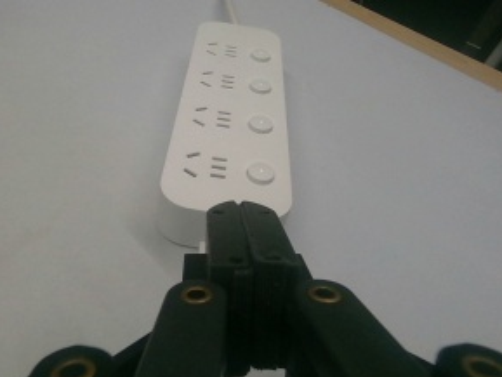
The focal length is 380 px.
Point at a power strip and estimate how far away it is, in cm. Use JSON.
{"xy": [224, 129], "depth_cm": 21.5}
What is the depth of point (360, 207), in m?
0.237
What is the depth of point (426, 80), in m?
0.344
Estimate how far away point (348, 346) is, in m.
0.058
